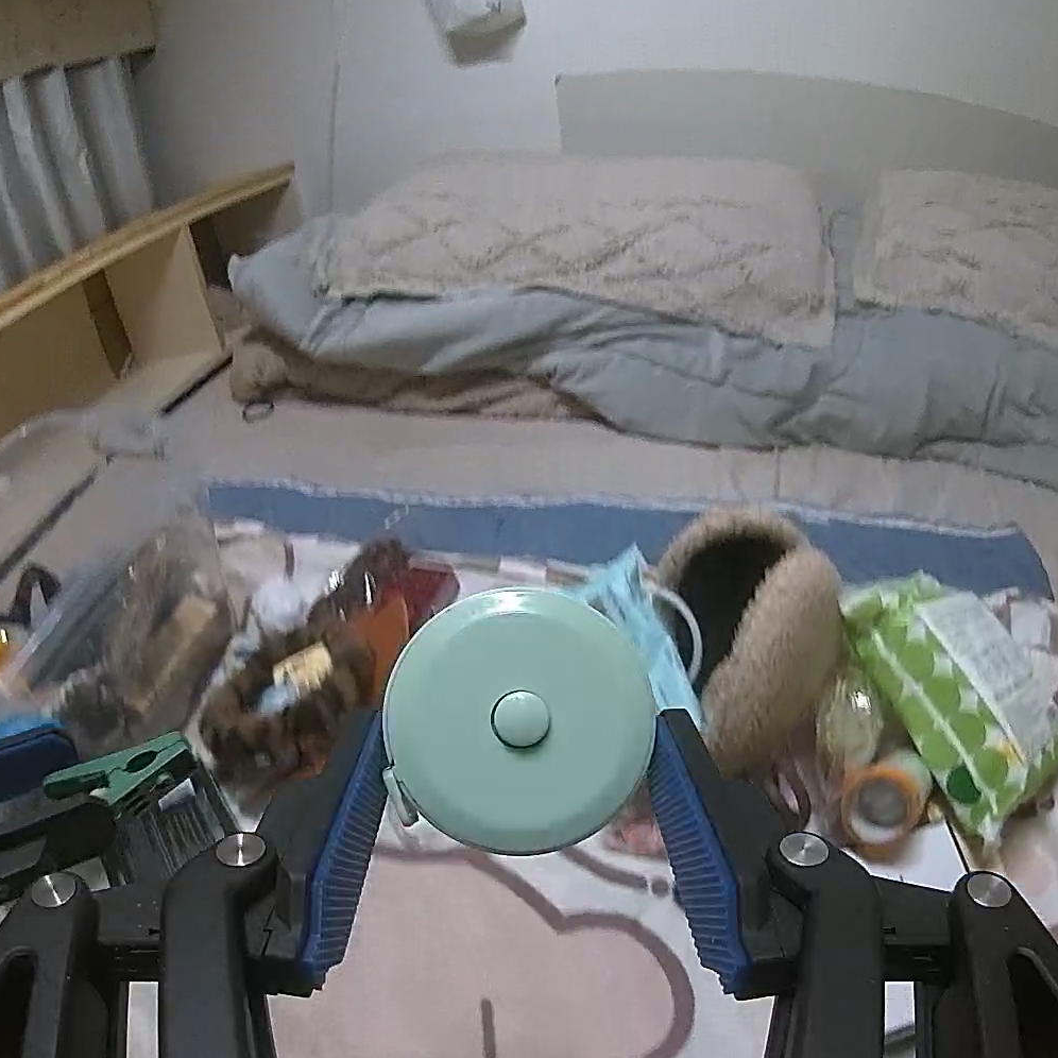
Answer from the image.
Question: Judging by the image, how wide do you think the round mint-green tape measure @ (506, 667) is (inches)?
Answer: 1.9

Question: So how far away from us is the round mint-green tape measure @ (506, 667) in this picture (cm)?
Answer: 11.6

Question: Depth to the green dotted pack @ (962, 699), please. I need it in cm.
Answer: 30.8

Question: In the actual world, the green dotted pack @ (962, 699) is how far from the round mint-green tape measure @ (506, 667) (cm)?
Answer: 32.5

